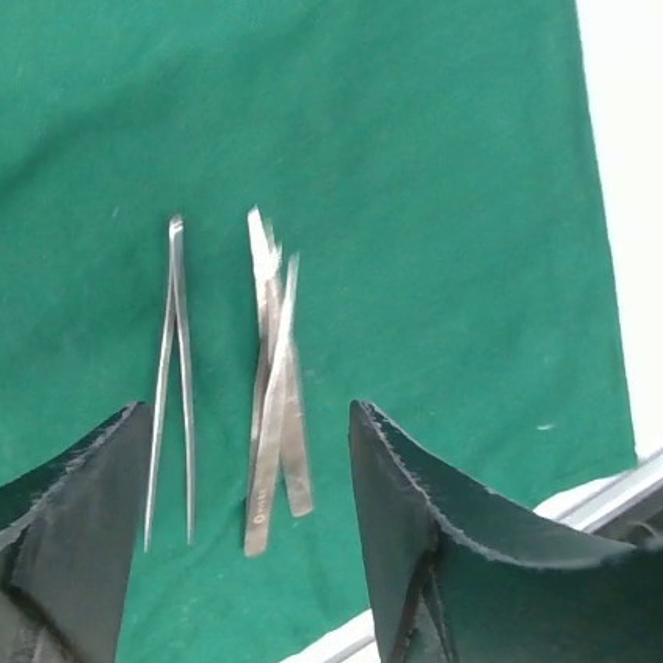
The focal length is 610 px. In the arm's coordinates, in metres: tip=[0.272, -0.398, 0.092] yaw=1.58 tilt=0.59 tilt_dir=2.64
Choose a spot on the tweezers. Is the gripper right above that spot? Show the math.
Tweezers: at (174, 311)
Spot straight below the gripper: (190, 311)
Gap right in the picture: about -0.006 m
Gap up in the picture: about 0.000 m
Picture right, in the arm's axes = (cos(yaw), sin(yaw)) = (cos(1.58), sin(1.58)) = (-0.009, 1.000)
Picture up, in the arm's axes = (-sin(yaw), cos(yaw)) = (-1.000, -0.009)
Move = gap right * picture right + gap up * picture up = -0.006 * (-0.009, 1.000) + 0.000 * (-1.000, -0.009) = (0.000, -0.006) m
Target = tip + move = (0.272, -0.398) + (0.000, -0.006) = (0.272, -0.404) m
Distance to move = sqrt(0.000^2 + (-0.006)^2) = 0.006 m
Lined up (within 0.02 m)? 0.006 < 0.02, so yes
